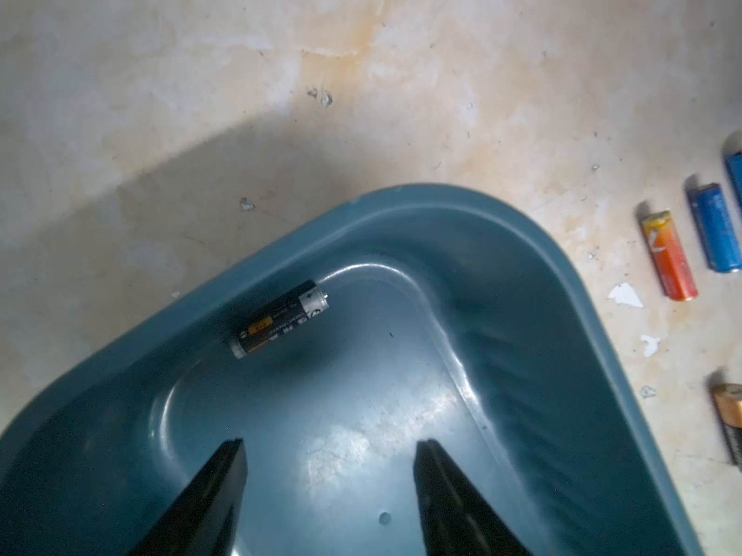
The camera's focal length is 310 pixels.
What two moves in the plane at right angles to the fingers would put the TCP in line with the dark battery at [706, 199]? A rough figure will do.
Answer:
right by 186 millimetres; up by 51 millimetres
Approach-axis distance from fingertips to the dark battery at [706, 199], please. A rough figure will do.
Answer:
94 millimetres
